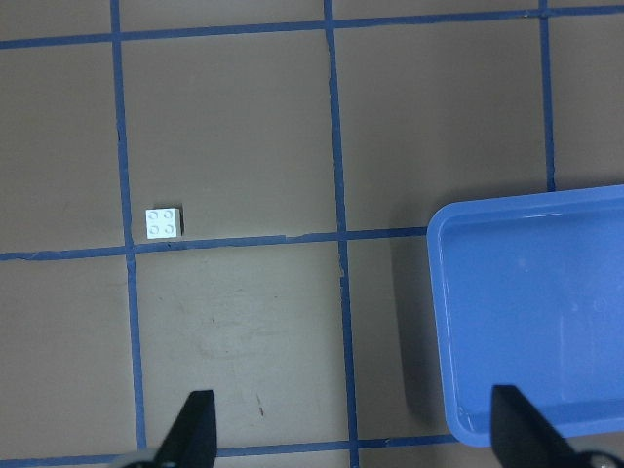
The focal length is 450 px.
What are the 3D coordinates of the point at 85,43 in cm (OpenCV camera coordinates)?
(-25.8, -21.7, 50.8)

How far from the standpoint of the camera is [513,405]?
0.427 feet

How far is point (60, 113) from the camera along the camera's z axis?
0.509m

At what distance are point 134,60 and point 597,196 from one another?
528mm

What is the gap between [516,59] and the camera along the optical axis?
0.511m

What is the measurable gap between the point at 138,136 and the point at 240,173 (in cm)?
12.2

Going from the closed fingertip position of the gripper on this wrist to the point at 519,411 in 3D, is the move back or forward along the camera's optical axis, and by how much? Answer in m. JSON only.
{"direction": "back", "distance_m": 0.034}

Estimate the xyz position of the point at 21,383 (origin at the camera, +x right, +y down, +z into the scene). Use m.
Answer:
(-0.333, 0.168, 0.513)

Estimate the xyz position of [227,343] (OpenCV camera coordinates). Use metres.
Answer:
(-0.099, 0.122, 0.513)

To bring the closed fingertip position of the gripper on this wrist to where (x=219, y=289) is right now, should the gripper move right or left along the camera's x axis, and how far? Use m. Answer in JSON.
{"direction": "left", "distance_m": 0.120}

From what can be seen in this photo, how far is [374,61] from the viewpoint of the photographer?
1.675ft

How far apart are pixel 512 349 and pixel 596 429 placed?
0.115m

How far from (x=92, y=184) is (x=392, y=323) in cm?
37.4

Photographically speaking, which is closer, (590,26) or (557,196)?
(557,196)

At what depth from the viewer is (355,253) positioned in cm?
51.3

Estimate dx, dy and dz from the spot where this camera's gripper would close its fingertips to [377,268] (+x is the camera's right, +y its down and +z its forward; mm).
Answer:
(59, -20, 353)

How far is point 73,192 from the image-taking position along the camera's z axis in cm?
51.0

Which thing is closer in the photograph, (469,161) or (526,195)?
(526,195)

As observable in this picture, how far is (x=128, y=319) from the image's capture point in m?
0.512

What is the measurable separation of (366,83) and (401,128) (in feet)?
0.211

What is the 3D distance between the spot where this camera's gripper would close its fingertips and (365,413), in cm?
38.5

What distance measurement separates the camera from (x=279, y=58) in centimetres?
51.0

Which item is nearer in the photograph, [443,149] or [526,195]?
[526,195]

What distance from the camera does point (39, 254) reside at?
20.12 inches

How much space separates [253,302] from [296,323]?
54 mm
